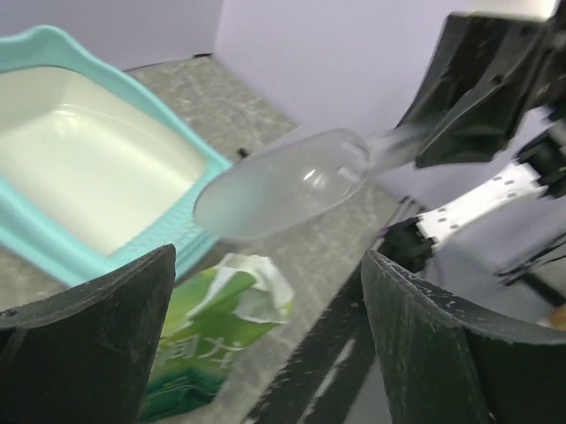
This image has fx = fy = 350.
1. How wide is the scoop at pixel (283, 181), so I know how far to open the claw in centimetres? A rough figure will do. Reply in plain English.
The breadth of the scoop at pixel (283, 181) is about 5 centimeters.
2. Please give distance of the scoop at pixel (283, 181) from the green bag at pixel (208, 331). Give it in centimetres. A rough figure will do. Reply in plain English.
Measured in 3D, the distance from the scoop at pixel (283, 181) to the green bag at pixel (208, 331) is 17 centimeters.
